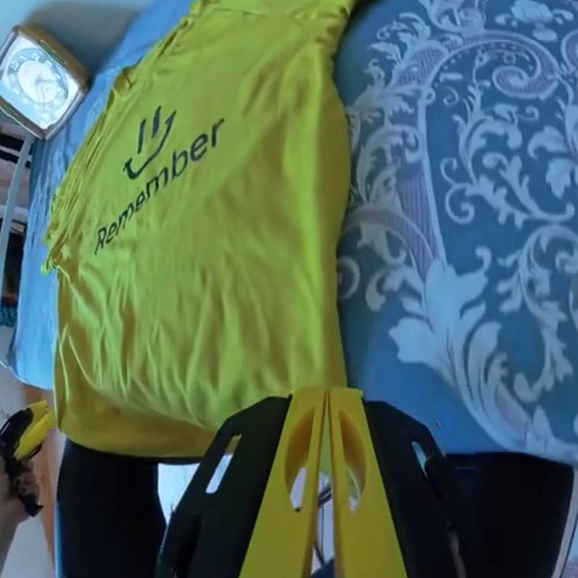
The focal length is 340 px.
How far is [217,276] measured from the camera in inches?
16.80

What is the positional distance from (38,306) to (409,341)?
51.94 inches

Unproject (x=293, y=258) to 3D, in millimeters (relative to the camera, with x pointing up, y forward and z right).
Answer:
(32, 355, 4)

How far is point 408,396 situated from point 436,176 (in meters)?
0.195

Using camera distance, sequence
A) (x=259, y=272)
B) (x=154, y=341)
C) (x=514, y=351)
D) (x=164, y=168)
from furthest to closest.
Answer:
(x=164, y=168) > (x=154, y=341) > (x=259, y=272) > (x=514, y=351)

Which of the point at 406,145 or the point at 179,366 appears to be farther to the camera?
the point at 179,366

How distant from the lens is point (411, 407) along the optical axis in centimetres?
24.7

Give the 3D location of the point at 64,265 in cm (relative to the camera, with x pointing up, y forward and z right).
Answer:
(10.2, 84.2, -60.2)

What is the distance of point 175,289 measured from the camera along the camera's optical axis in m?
0.480

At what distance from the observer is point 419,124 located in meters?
0.314

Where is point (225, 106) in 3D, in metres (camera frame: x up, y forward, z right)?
(0.296, 0.524, -0.103)

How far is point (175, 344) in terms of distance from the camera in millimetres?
449

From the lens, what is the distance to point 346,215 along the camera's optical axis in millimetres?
340

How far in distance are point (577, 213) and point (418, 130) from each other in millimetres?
165

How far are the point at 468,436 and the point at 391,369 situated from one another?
0.083 meters

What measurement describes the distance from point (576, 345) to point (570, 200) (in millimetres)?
117

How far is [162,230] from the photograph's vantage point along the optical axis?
21.25 inches

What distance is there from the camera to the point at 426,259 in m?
0.274

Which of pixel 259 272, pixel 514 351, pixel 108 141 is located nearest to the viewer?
pixel 514 351

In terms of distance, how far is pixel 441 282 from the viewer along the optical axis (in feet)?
0.854

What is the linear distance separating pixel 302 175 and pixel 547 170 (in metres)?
0.237

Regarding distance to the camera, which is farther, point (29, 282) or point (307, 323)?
point (29, 282)
